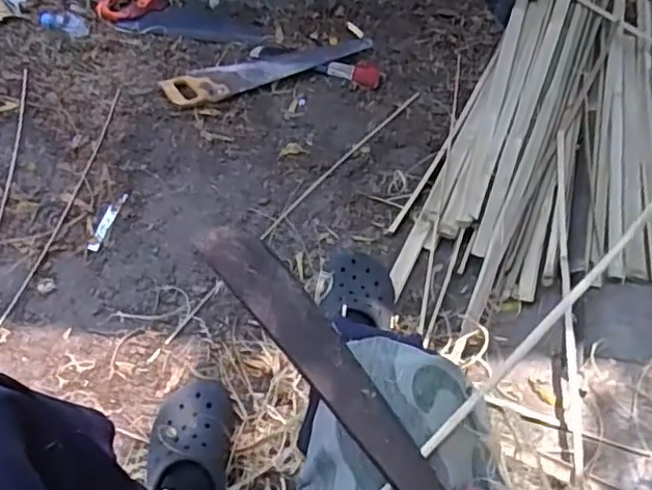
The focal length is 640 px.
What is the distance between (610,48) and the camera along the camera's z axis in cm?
158.3

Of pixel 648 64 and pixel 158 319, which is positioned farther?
pixel 648 64

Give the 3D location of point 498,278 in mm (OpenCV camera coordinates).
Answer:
(325, 63, 1197)

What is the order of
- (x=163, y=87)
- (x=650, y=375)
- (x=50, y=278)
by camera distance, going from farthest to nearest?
(x=163, y=87) > (x=50, y=278) > (x=650, y=375)

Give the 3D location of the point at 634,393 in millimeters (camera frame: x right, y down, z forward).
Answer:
(505, 244, 1042)

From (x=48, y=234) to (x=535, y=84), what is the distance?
1117 millimetres

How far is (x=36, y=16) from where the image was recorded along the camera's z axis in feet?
5.295

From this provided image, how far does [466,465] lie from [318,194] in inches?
36.48

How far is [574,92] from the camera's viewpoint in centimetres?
147.2

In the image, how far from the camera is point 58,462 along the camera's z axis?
1.633ft

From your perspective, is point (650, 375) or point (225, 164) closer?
point (650, 375)

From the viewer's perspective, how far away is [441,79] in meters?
1.561

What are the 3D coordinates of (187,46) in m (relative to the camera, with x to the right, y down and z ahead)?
(-0.352, -0.505, 1.617)

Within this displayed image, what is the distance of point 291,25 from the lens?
1.670 metres

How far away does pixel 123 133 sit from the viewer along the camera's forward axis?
1441mm

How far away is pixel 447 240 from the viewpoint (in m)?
1.252

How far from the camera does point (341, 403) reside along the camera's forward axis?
43.4cm

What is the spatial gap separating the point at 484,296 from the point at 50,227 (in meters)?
0.849

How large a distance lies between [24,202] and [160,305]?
39.5 cm

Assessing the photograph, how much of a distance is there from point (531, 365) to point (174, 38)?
1172mm

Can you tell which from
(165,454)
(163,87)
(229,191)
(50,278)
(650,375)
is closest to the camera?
(165,454)

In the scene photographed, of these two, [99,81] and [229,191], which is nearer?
[229,191]

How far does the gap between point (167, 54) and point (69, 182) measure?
0.450 metres
